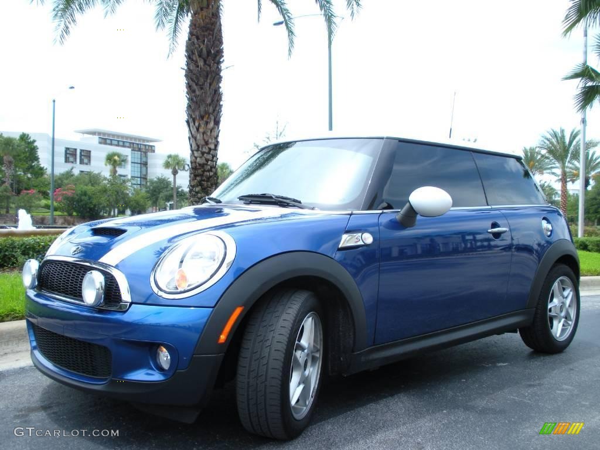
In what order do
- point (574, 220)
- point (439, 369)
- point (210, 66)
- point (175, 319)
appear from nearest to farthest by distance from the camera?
point (175, 319)
point (439, 369)
point (210, 66)
point (574, 220)

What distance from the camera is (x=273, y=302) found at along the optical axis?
2.65 metres

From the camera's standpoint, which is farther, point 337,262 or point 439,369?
point 439,369

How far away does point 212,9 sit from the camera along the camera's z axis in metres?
9.11

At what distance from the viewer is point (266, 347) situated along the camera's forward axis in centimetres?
253

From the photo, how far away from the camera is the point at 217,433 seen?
2.80 metres

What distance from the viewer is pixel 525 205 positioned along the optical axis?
4402mm

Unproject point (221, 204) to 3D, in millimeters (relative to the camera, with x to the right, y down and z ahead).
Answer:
(-513, -136, 3736)

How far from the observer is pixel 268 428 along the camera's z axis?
260 centimetres

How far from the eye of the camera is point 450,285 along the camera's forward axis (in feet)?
11.4

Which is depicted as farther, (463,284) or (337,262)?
(463,284)

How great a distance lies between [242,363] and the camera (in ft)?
8.29

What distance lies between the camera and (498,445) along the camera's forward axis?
2.82m

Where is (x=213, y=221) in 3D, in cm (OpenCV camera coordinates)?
(-43, -2, 287)

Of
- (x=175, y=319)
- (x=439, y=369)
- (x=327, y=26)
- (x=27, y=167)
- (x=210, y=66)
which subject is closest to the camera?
(x=175, y=319)

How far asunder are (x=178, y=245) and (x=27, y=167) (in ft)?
247

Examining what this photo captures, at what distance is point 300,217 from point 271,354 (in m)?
0.75

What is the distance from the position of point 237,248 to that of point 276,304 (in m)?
0.33

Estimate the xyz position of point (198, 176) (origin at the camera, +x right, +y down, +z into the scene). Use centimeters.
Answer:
(-165, -79, 925)

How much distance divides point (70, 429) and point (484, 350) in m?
3.37

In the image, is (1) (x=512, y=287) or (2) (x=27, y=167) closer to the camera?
(1) (x=512, y=287)

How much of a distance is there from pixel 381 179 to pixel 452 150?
906mm

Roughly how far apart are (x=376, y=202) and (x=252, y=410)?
1.34 m
